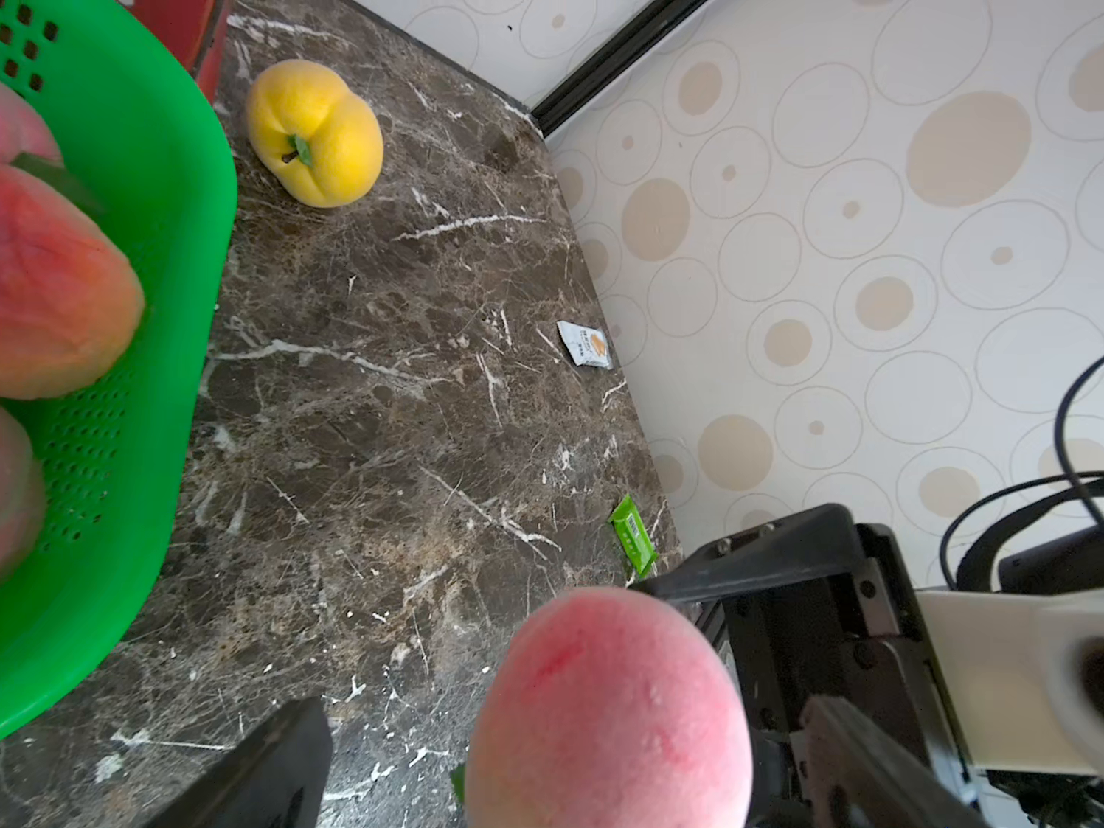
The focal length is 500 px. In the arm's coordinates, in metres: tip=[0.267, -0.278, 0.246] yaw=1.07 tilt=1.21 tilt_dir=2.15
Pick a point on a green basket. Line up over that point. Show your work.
Green basket: pixel (15, 671)
Going straight down, the gripper lands at: (161, 729)
Error right in the image ≈ -0.065 m
Error up in the image ≈ 0.012 m
Image right, in the arm's axes = (cos(yaw), sin(yaw)) = (cos(1.07), sin(1.07)) = (0.480, 0.877)
Image up, in the arm's axes = (-sin(yaw), cos(yaw)) = (-0.877, 0.480)
Move = error right × image right + error up × image up = -0.065 × (0.480, 0.877) + 0.012 × (-0.877, 0.480) = (-0.042, -0.051) m
New position = tip + move = (0.267, -0.278) + (-0.042, -0.051) = (0.225, -0.329) m
Distance to move = √((-0.042)² + (-0.051)²) = 0.066 m
Lined up before the move (within 0.02 m)? 0.066 ≥ 0.02, so no
